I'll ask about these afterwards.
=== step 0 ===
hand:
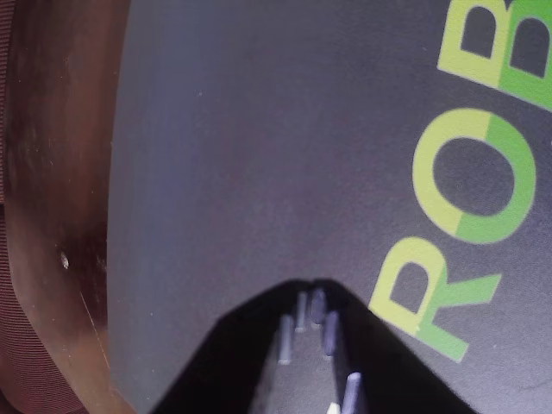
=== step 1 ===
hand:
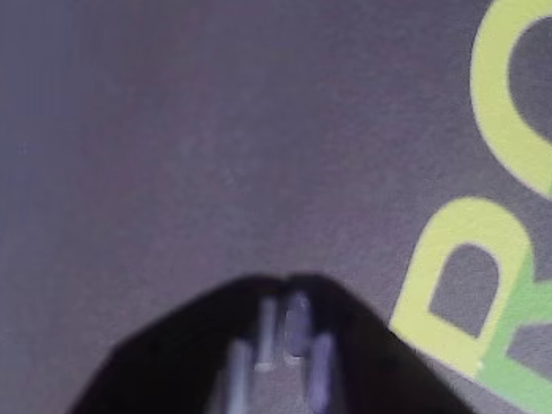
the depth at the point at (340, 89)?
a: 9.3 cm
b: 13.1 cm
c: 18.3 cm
b

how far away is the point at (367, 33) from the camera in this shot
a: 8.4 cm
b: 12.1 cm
b

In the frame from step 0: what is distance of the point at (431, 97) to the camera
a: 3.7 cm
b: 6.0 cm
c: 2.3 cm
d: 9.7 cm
d

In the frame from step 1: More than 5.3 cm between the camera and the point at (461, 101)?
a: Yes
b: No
a

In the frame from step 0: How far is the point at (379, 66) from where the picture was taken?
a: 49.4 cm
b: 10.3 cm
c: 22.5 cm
b

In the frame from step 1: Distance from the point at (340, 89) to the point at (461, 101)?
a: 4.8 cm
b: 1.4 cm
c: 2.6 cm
c

